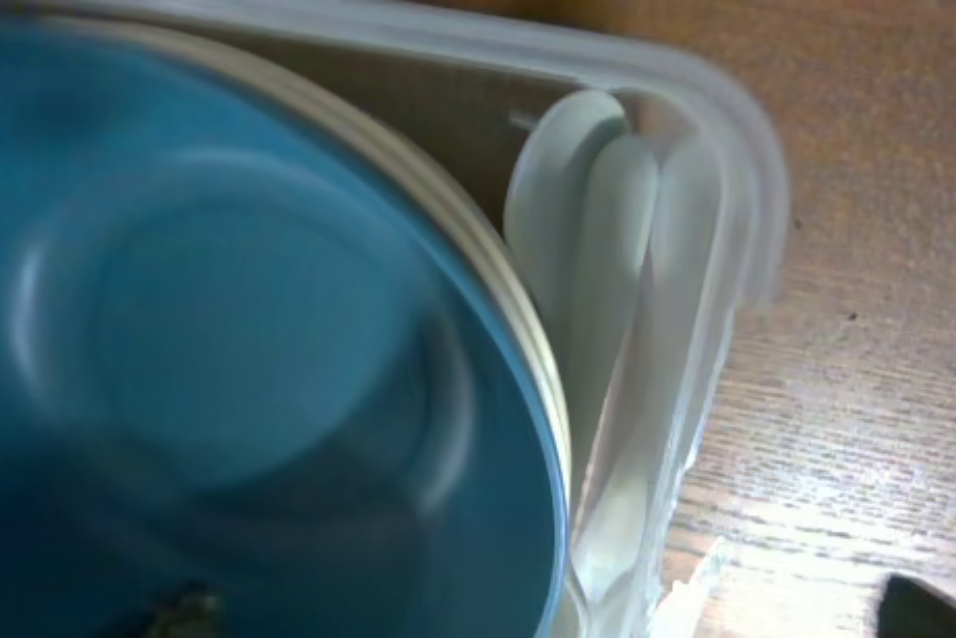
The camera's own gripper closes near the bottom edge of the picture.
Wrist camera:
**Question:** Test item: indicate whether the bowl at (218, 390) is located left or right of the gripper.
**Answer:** left

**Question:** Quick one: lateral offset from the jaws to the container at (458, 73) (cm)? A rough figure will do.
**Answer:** 2cm to the left

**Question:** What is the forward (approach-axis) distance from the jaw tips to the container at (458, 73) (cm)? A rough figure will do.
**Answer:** 12cm

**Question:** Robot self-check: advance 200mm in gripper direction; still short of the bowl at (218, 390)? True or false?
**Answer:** false

